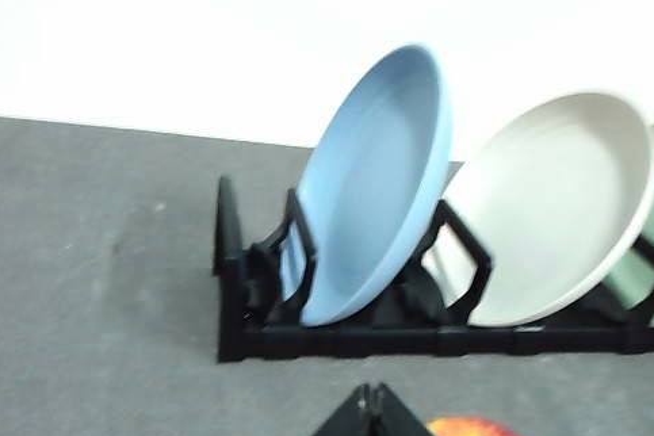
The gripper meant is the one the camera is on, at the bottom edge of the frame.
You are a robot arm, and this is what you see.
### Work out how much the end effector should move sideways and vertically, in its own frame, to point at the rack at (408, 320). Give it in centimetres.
2.7 cm to the right, then 12.2 cm down

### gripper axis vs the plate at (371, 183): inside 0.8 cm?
No

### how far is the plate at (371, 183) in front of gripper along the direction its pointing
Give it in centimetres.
34.0 cm

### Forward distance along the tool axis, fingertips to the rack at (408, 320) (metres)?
0.322 m

